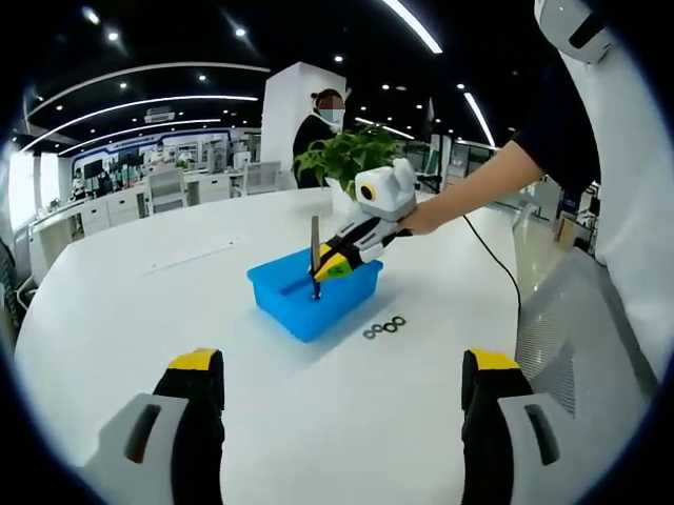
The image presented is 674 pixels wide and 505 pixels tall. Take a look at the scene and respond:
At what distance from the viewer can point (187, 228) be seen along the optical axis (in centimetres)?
57.4

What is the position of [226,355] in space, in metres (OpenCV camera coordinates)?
(-0.129, 0.116, 0.208)

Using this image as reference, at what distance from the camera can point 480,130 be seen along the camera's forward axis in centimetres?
397.6

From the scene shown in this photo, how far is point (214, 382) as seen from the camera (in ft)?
0.239

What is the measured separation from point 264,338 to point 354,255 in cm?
15.5

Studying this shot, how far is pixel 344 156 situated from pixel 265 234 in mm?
346

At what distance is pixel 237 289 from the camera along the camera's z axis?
0.328 meters

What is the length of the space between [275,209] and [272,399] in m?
0.742

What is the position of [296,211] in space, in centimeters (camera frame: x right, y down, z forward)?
(-16.6, -15.1, 80.3)

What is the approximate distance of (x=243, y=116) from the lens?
4.653m

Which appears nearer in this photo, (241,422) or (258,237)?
(241,422)

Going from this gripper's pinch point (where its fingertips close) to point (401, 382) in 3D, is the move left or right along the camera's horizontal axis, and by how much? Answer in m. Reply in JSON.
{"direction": "right", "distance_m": 0.059}

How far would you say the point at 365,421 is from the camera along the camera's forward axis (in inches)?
6.12

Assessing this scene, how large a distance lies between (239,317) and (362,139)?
0.677 metres

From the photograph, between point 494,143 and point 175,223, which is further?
point 494,143

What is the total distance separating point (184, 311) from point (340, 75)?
14.129 feet

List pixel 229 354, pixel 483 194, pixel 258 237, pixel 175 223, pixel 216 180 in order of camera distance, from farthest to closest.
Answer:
pixel 216 180, pixel 175 223, pixel 258 237, pixel 483 194, pixel 229 354

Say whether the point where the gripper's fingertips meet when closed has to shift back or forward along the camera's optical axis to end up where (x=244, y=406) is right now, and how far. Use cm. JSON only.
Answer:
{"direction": "forward", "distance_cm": 3.9}

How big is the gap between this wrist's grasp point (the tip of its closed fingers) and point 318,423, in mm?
100

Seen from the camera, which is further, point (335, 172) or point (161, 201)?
point (161, 201)

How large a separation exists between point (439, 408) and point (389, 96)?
5.097 metres

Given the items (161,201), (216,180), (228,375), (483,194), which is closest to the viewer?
(228,375)

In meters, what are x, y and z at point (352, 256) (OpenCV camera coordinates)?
(0.014, 0.004, 0.287)

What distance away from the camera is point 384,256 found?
48.9 centimetres

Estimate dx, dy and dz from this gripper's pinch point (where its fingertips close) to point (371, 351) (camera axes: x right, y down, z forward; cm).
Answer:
(3.1, 5.6, 12.2)

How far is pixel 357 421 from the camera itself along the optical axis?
155mm

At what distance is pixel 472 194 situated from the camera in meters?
0.287
